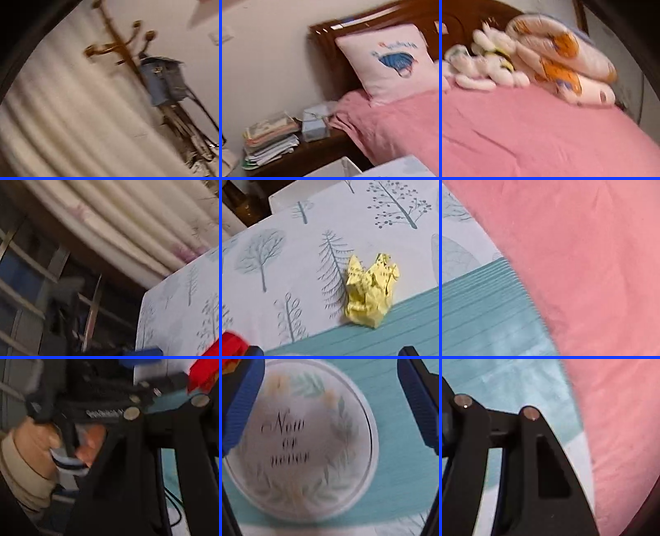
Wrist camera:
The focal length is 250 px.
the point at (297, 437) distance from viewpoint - 23.6cm.
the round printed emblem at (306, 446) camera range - 22.8cm.
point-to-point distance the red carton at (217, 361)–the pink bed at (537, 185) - 69.9cm.
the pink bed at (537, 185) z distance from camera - 40.8cm.
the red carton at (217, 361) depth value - 25.0cm.
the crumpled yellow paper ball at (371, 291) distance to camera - 23.9cm.
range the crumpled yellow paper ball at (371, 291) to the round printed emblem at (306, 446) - 17.8cm.
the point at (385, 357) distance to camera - 24.8cm.
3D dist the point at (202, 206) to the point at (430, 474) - 90.9cm.
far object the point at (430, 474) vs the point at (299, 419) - The point at (299, 419).
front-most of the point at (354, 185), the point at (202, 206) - The point at (354, 185).
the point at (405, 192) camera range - 34.9cm.
